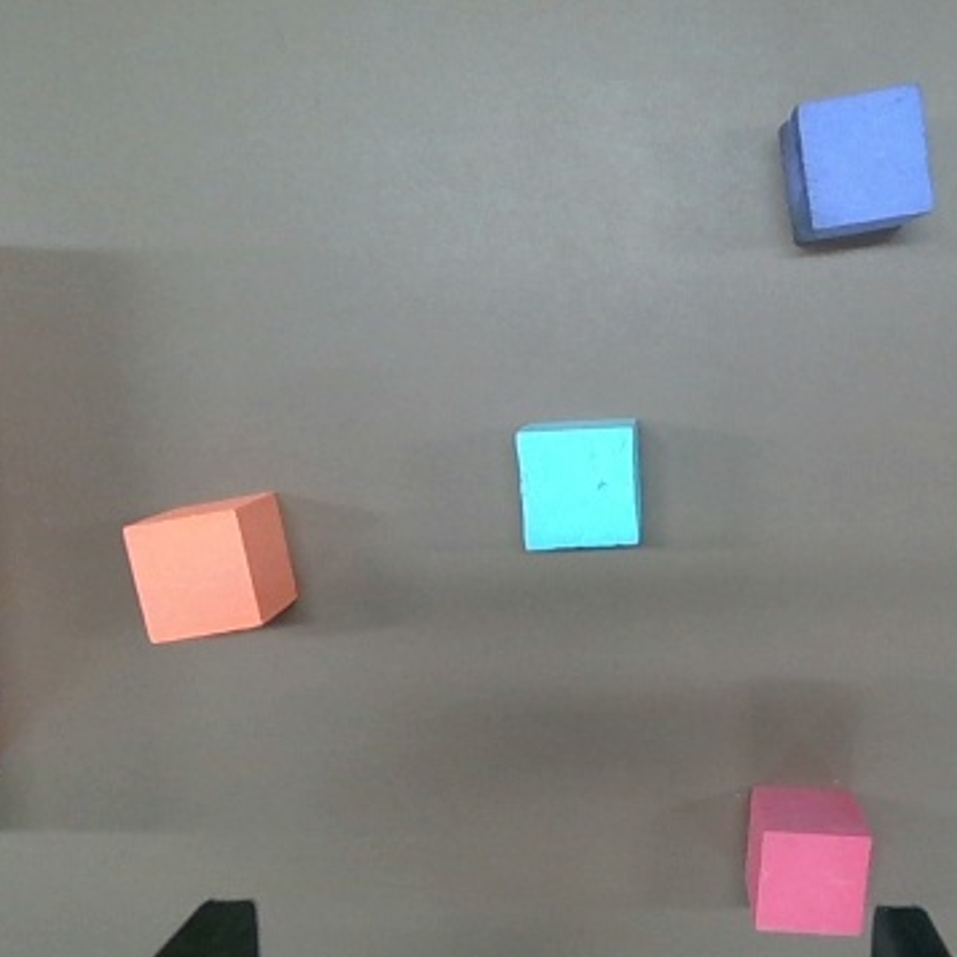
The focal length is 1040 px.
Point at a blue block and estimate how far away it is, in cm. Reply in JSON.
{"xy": [856, 164], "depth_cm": 48.8}
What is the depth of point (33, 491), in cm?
57.9
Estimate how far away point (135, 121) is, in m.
0.54
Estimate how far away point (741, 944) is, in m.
0.63
